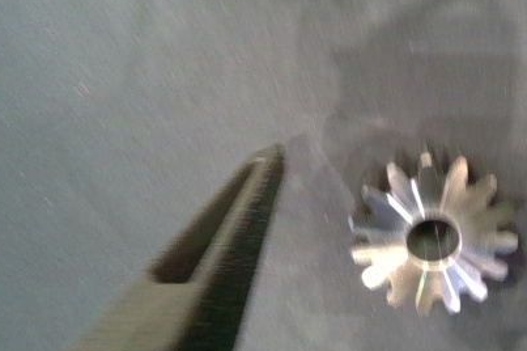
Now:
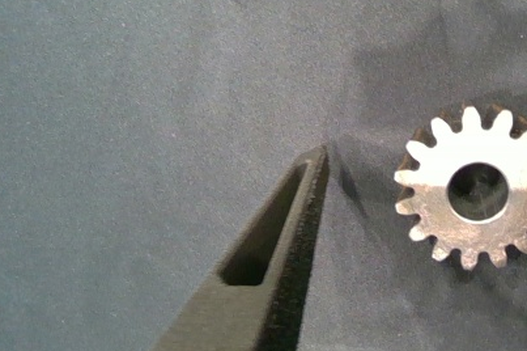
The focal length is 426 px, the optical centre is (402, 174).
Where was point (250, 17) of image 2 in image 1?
out of view
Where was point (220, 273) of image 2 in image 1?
on the gripper
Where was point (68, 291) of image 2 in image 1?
out of view
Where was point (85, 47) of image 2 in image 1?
out of view
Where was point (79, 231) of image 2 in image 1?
out of view
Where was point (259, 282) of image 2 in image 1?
on the gripper
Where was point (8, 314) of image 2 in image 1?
out of view
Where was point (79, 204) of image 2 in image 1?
out of view
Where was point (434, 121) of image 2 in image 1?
moved
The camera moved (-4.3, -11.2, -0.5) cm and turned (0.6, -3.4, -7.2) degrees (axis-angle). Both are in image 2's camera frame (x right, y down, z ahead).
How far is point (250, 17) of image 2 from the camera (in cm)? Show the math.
Same point in image 1: out of view, so can't triangulate
Depth ≈ 12.5 cm
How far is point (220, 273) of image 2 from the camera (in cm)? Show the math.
Same point in image 1: it moves with the camera, so can't triangulate
Depth ≈ 7.9 cm
